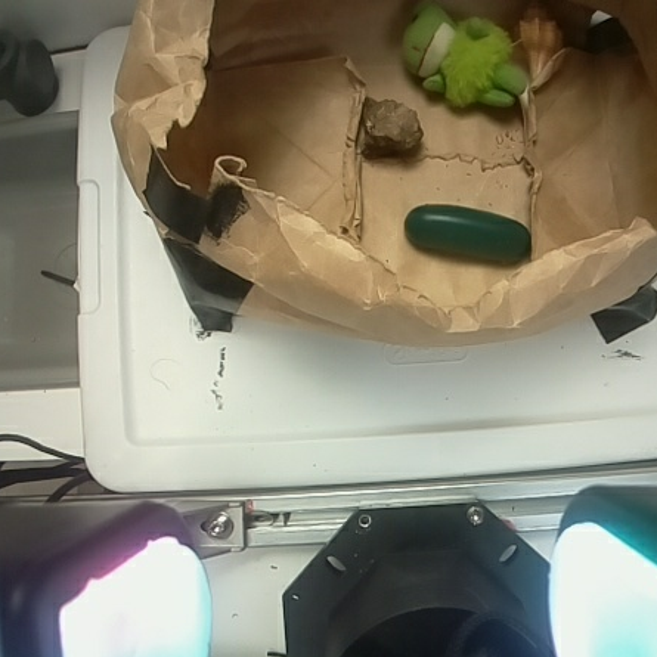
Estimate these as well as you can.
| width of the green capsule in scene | 3.0 cm |
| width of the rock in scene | 3.5 cm |
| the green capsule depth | 27.3 cm |
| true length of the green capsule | 7.3 cm |
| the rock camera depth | 28.1 cm |
